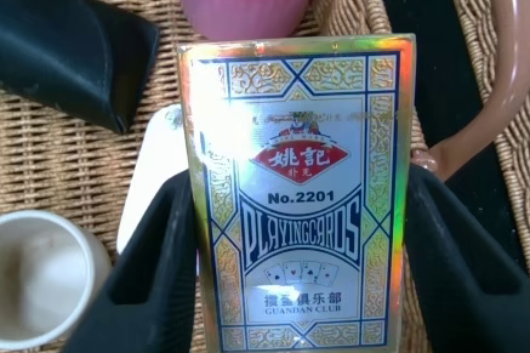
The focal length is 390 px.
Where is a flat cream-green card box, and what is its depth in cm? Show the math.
Location: (296, 97)
Opposite edges: (194, 201), (405, 195)
Span in the image = sqrt((405 - 194)^2 + (201 - 195)^2) = 211 px
True span ≈ 5.9 cm
Distance = focal length * true span / span in the image = 390 * 5.9 / 211 = 10.9 cm
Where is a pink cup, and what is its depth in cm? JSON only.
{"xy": [241, 0], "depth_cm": 19.6}
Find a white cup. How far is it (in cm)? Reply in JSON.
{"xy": [13, 277], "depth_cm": 18.7}
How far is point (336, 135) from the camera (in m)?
0.105
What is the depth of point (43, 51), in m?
0.186
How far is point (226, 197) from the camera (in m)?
0.111
